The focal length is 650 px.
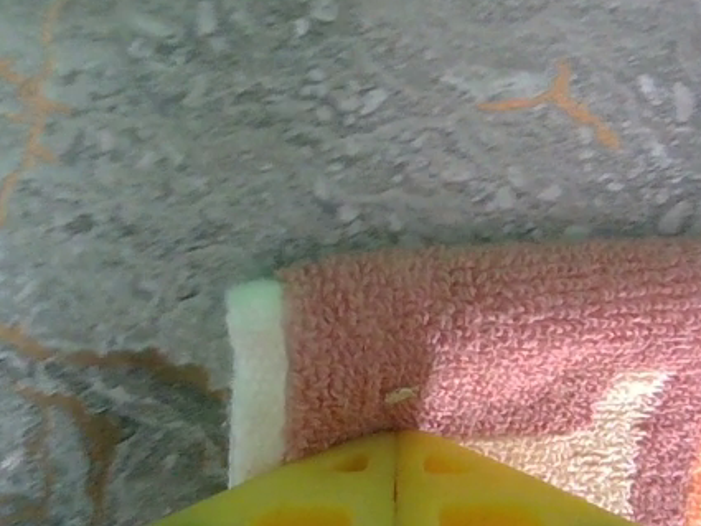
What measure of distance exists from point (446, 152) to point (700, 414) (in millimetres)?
55

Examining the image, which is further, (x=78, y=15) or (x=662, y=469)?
(x=662, y=469)

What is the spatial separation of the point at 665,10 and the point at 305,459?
0.076 m

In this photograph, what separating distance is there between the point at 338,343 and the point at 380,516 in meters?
0.023

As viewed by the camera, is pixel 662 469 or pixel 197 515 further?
pixel 662 469

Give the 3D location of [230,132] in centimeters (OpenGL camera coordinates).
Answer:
(-1.5, 1.6, -7.9)

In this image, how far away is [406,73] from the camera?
81mm

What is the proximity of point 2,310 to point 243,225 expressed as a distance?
0.102ft

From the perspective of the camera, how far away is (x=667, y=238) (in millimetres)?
93

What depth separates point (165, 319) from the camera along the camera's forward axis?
85 mm

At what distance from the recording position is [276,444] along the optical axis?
3.42 inches

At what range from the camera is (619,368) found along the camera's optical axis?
0.089 m

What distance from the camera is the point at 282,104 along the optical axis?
79 mm

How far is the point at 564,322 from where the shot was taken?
86mm

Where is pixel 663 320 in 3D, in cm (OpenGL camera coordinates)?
(4.4, -0.8, -8.8)

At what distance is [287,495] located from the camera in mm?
74

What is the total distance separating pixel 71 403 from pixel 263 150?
0.041 m

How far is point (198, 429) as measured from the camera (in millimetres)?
90

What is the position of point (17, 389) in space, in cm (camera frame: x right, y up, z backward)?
(-4.2, -1.6, -8.5)

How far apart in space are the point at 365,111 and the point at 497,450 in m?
0.051
